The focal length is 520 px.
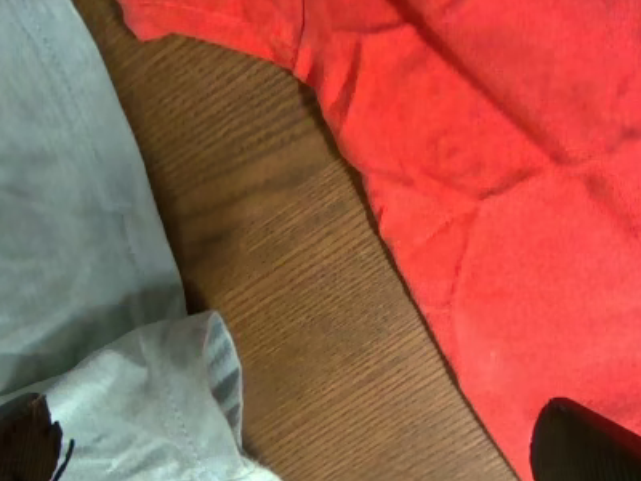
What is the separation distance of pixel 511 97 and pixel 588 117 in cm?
2.6

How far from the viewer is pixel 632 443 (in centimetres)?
7.6

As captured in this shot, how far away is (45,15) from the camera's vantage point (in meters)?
0.179

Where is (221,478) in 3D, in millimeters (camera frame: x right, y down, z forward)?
(-37, 88, 192)

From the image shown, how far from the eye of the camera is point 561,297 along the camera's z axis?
189 millimetres

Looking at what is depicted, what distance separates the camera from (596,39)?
0.171 meters

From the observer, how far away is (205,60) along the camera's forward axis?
18.3 centimetres

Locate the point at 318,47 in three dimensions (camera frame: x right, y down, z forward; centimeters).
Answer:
(-0.1, -6.7, 17.9)

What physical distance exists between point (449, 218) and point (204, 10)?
0.366 ft

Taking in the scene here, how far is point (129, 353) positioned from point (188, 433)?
3.7cm

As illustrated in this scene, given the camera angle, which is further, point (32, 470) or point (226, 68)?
point (226, 68)

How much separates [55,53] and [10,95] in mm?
23

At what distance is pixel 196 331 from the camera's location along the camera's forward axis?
0.187m

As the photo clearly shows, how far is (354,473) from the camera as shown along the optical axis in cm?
19.9

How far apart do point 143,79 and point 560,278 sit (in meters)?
0.165

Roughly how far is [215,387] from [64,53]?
133mm

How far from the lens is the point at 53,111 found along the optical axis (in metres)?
0.183

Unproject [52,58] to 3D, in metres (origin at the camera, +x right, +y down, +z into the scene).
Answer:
(-0.097, -0.066, 0.181)

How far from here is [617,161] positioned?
180mm

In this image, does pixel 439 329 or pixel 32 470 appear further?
pixel 439 329
